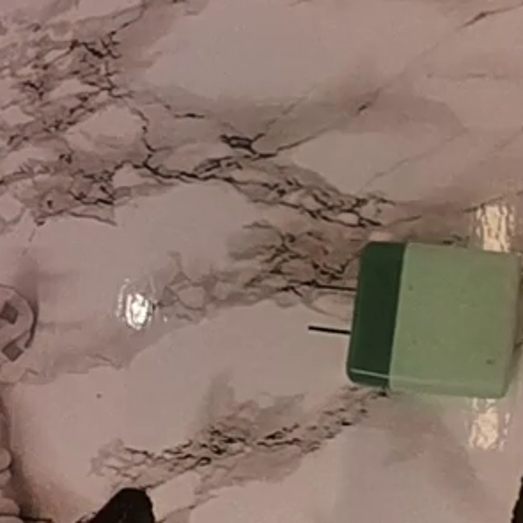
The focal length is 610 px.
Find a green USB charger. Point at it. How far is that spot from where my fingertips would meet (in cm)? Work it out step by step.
Where the fingertips would meet: at (329, 519), depth: about 9.4 cm
Green USB charger: at (437, 307), depth: about 16.0 cm
Ahead = object depth - fingertip depth = 16.0 - 9.4 = 6.6 cm
Right of the fingertips: about 2.9 cm
Down from the fingertips: about -2.6 cm
Straight-line distance = sqrt(ahead^2 + right^2 + down^2) = sqrt(6.6^2 + 2.9^2 + (-2.6)^2) = 7.7 cm
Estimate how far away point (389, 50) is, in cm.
21.5
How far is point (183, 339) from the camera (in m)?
0.214
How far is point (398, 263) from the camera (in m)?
0.167
